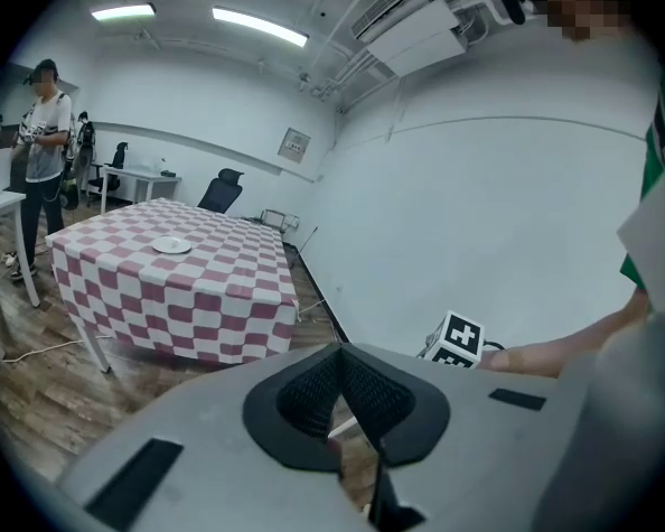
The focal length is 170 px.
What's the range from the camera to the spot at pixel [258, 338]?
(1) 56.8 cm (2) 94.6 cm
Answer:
(1) 56.8 cm
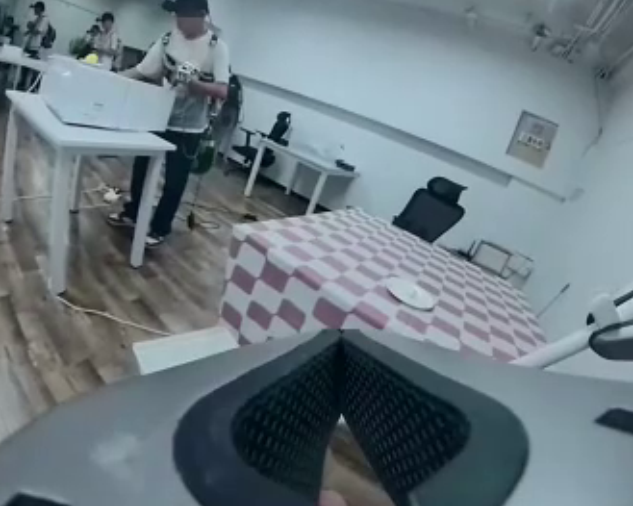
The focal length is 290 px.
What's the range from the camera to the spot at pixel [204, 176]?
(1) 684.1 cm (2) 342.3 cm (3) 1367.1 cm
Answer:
(2) 342.3 cm
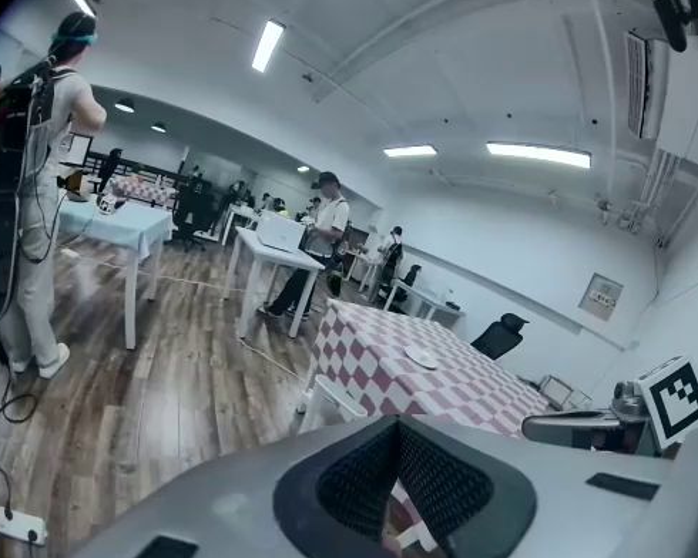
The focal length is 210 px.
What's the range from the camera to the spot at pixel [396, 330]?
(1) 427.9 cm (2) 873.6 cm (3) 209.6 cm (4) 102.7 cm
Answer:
(4) 102.7 cm
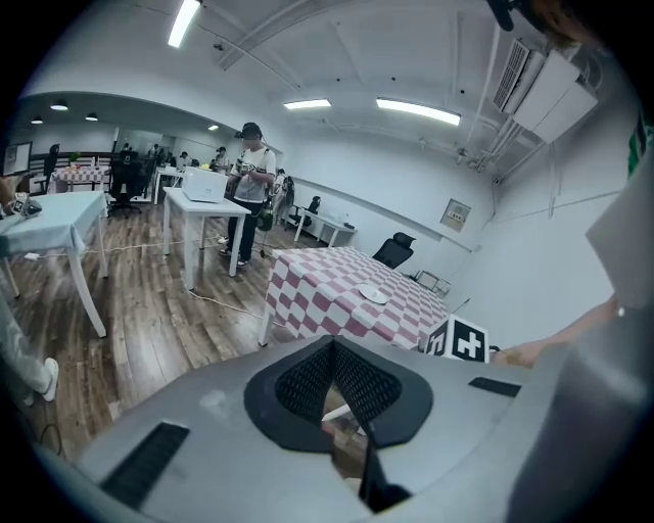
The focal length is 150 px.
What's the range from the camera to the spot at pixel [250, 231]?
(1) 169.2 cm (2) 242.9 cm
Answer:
(1) 169.2 cm
